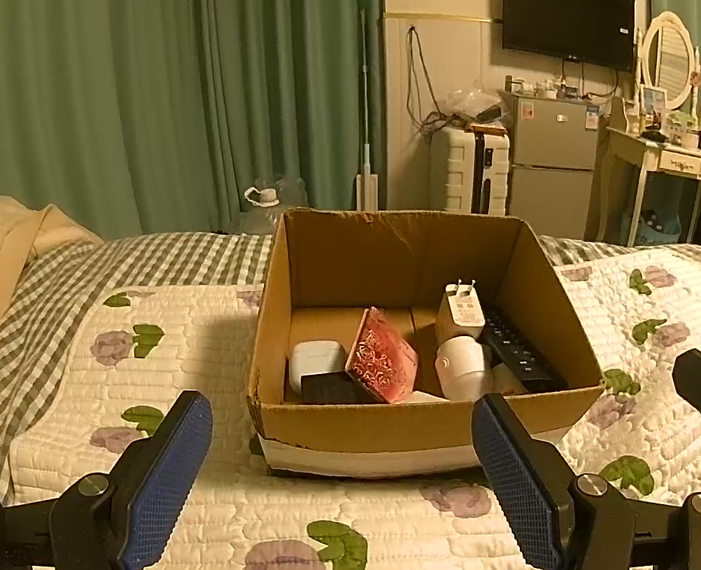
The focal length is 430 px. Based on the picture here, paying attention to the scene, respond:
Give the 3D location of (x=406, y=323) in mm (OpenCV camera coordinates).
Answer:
(54, 37, 408)

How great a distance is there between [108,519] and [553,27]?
7.424 ft

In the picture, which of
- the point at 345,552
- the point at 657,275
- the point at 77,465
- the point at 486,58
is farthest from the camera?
the point at 486,58

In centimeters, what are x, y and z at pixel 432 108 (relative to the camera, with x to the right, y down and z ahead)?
(40.1, -85.8, 195.9)

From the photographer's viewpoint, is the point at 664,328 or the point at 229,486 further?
the point at 664,328

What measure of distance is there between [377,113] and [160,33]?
1106 mm

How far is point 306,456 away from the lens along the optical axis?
9.91 inches

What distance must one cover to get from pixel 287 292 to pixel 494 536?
25.8 cm

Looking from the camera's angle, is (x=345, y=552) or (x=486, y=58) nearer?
(x=345, y=552)

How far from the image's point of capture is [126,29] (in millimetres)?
1206

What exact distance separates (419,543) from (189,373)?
9.25 inches

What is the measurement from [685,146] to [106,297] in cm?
227.3

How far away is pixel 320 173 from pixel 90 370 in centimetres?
196.8

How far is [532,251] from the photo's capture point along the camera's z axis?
34.8 cm

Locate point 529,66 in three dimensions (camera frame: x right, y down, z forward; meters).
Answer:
(0.878, -1.065, 1.782)

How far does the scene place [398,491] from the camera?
0.844 feet

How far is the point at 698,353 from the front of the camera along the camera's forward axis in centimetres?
11.7

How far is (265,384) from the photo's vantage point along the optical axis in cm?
25.7

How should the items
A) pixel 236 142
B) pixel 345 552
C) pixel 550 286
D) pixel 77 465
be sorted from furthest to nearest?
pixel 236 142 → pixel 550 286 → pixel 77 465 → pixel 345 552

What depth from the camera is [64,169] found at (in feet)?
3.50

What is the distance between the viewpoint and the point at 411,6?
1.75 metres

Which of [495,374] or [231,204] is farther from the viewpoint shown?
[231,204]

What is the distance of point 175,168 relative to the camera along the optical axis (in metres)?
1.75
